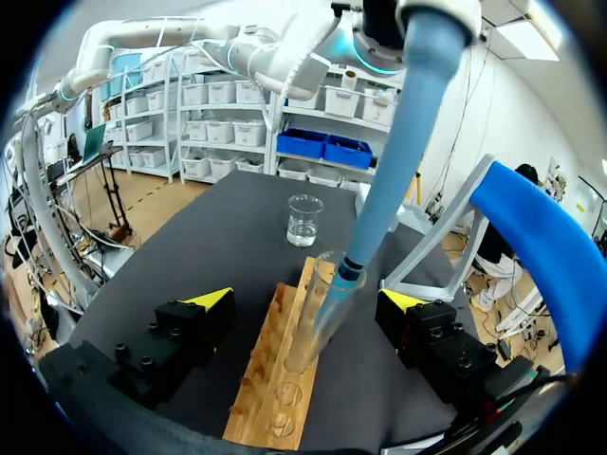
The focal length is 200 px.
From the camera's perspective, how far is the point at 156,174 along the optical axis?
2263 mm

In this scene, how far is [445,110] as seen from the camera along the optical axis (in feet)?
5.311

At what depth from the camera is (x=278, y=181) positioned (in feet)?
2.102

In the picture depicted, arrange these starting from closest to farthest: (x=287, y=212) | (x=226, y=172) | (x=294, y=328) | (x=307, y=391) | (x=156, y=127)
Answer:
(x=307, y=391) → (x=294, y=328) → (x=287, y=212) → (x=226, y=172) → (x=156, y=127)

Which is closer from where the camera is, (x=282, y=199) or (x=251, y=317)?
(x=251, y=317)

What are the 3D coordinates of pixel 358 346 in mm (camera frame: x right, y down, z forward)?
(70, 172, 231)

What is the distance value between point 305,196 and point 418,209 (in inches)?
14.80

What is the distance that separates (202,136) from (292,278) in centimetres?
217.0

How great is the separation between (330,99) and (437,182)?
1681mm

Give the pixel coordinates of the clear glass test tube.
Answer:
(313, 327)

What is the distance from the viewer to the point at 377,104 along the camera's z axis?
4.516ft

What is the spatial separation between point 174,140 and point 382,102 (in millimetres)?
2440

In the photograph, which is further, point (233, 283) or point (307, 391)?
point (233, 283)

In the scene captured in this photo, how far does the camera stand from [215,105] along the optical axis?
158.2 centimetres

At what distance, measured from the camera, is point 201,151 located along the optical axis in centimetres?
217.5

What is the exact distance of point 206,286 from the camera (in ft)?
0.909

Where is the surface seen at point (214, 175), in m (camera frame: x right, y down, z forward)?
(-1.040, -0.512, 2.040)

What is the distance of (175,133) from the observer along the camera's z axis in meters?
2.108
